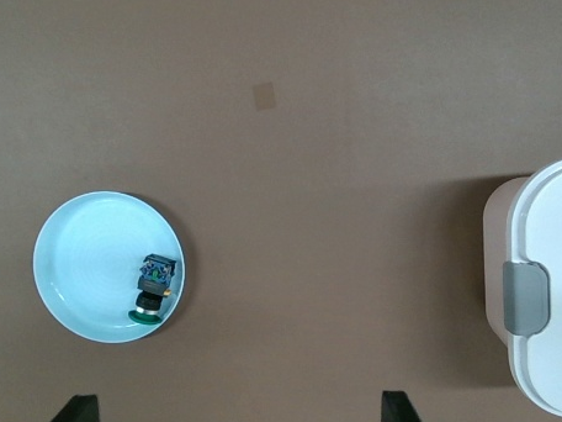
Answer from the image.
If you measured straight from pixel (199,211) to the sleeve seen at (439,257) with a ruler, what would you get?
sleeve not visible
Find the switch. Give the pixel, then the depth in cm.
switch not found
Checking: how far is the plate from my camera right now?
58.5 centimetres
